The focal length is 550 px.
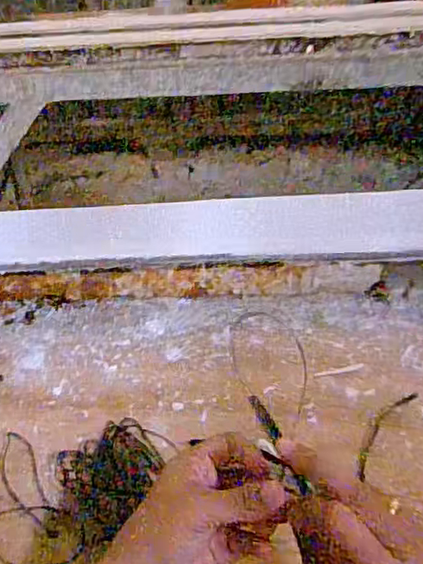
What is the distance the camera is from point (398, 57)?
137.9cm

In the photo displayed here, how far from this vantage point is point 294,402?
0.550 meters

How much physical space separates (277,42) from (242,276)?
0.977m

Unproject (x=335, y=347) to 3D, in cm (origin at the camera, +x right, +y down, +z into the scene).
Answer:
(11.9, 6.6, 60.7)

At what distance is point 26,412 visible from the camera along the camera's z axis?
0.508m

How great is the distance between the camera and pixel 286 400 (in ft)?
1.804

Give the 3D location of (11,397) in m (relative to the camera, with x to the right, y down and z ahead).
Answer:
(-0.199, 0.115, 0.521)

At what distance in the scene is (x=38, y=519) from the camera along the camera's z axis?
428 mm

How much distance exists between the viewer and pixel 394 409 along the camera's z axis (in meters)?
0.551

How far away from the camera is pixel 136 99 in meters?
1.480

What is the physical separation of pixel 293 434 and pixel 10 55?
1.254 metres

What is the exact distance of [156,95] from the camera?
145.8 cm

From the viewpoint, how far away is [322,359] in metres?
0.594

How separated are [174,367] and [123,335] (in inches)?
2.78

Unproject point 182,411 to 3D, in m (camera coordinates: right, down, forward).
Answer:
(-0.032, 0.121, 0.530)
